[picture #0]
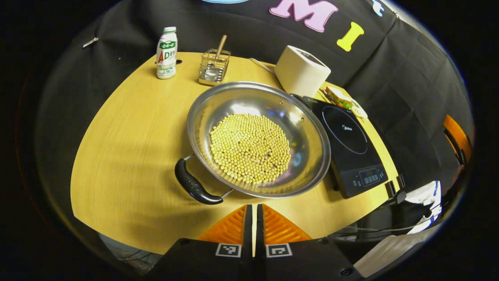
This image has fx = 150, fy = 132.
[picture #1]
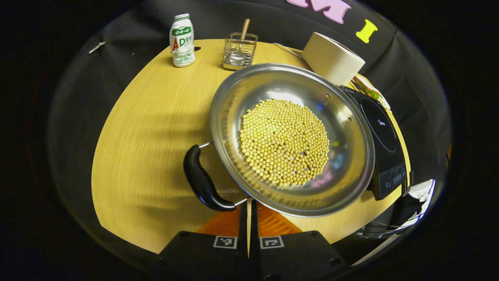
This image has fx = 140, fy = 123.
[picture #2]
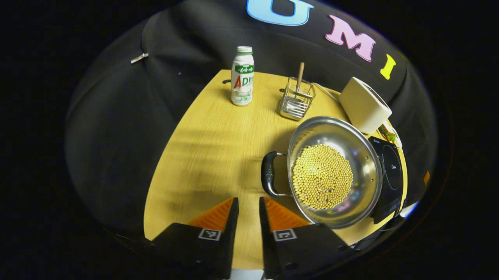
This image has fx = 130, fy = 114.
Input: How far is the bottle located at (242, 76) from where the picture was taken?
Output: 25.8cm
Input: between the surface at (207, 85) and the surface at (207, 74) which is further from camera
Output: The surface at (207, 74)
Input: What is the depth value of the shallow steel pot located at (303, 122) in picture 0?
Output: 32.1cm
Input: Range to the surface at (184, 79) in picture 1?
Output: 26.5cm
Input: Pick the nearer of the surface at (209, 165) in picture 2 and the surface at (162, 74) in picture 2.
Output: The surface at (209, 165) in picture 2
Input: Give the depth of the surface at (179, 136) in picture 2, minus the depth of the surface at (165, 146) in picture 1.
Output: 7.1cm
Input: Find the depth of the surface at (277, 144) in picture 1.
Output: 21.0cm
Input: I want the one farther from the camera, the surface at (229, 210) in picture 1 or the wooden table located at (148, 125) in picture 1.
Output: The wooden table located at (148, 125) in picture 1
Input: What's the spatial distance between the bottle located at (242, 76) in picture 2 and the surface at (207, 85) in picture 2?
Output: 20.5cm
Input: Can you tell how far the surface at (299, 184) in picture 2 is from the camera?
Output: 22.8cm
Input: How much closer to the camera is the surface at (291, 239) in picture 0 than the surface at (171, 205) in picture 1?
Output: 7.3cm
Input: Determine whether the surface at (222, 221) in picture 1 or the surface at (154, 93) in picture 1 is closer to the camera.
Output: The surface at (222, 221) in picture 1
